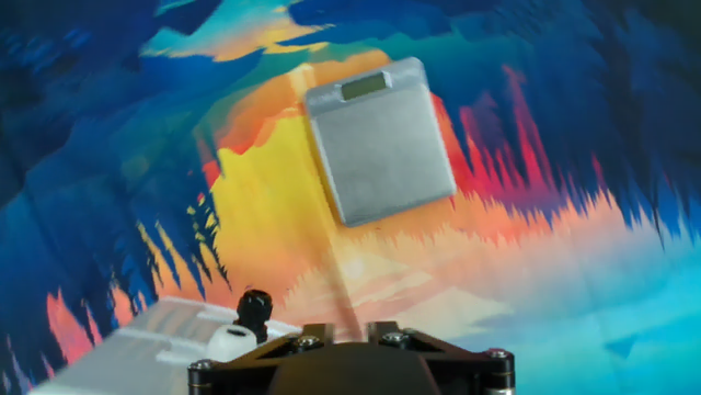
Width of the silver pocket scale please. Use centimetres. roughly 11.0 cm
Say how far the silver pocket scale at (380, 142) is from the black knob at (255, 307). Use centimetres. roughly 17.9 cm
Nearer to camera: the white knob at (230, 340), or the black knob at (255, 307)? the white knob
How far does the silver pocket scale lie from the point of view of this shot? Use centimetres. roughly 44.2 cm
